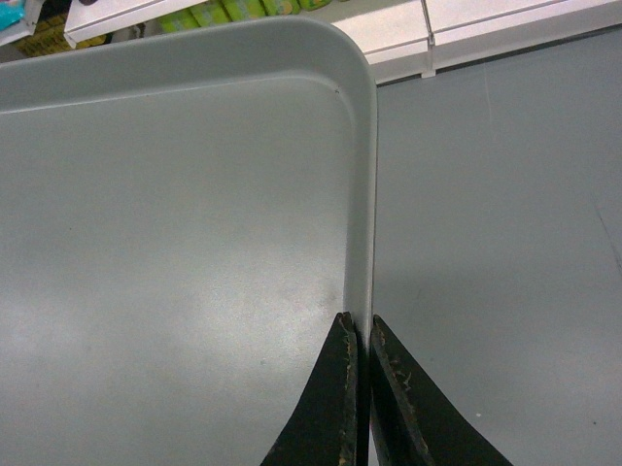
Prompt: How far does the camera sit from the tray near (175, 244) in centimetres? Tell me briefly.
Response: Maybe 12.2 centimetres.

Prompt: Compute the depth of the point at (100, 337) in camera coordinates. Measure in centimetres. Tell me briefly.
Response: About 11.6 centimetres.

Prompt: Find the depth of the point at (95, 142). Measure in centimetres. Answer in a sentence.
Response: The point at (95, 142) sits about 14.6 centimetres away.

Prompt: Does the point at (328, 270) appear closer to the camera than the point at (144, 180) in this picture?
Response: yes

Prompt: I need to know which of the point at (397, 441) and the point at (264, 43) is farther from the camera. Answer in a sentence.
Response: The point at (264, 43) sits farther back.

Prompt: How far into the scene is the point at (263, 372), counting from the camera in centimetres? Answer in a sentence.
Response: I'd say 10.3 centimetres.

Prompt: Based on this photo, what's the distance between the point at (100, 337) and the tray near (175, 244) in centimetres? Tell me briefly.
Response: About 3.5 centimetres.

